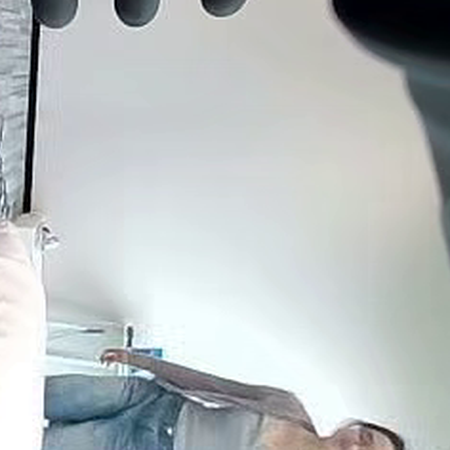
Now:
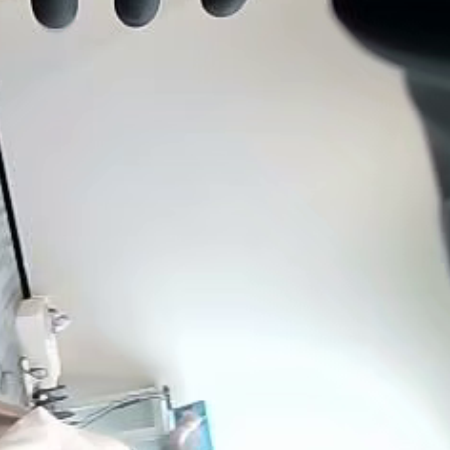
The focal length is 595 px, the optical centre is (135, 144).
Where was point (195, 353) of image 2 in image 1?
[166, 304]
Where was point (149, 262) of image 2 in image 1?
[147, 209]
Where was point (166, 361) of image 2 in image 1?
[141, 305]
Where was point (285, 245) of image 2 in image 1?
[278, 228]
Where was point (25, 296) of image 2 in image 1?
[25, 212]
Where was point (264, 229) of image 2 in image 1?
[262, 208]
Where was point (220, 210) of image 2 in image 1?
[226, 180]
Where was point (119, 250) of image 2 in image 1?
[121, 191]
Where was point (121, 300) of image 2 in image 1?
[111, 237]
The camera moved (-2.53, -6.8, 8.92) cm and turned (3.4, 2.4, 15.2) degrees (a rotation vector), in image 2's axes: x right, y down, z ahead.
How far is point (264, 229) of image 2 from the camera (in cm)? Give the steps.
Same point in image 1: (262, 208)
Lens distortion: small
With the camera's turn undone = (262, 208) rotated by (-3.4, -2.4, -15.2) degrees = (254, 211)
Shift in y = 211 - 229 = -18 px
Pixels from centre = 211 - 144 = 67 px
Depth = (focal length · move down - pixels from centre · move ahead) / shift = (595 · (-6.8) - 67 · 8.92) / (-18) = (-4046 - 597.64) / (-18) = -4643.64 / (-18) = 258.0 cm
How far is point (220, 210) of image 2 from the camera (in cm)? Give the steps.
Same point in image 1: (226, 180)
Lens distortion: small
With the camera's turn undone = (226, 180) rotated by (-3.4, -2.4, -15.2) degrees = (212, 193)
Shift in y = 193 - 210 = -17 px
Pixels from centre = 193 - 144 = 49 px
Depth = (focal length · move down - pixels from centre · move ahead) / shift = (595 · (-6.8) - 49 · 8.92) / (-17) = (-4046 - 437.08) / (-17) = -4483.08 / (-17) = 263.7 cm
